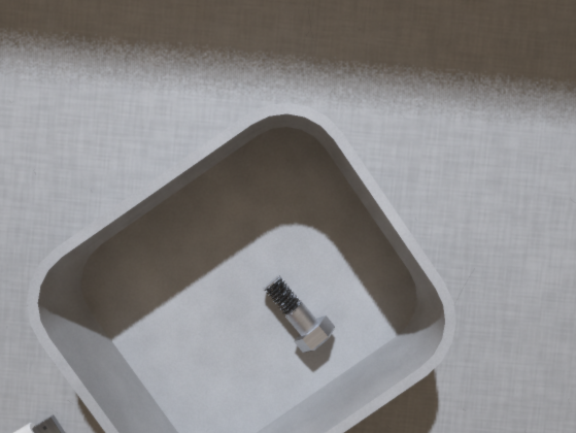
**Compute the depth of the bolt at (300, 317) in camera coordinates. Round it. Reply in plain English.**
The range from the camera to the bolt at (300, 317) is 33 cm.

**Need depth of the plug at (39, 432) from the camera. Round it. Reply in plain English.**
The plug at (39, 432) lies at roughly 35 cm from the camera.

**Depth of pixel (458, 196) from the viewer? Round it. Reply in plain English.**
The image puts pixel (458, 196) at a depth of 35 cm.

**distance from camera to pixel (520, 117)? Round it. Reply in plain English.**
Seen from the camera, pixel (520, 117) lies at a depth of 35 cm.

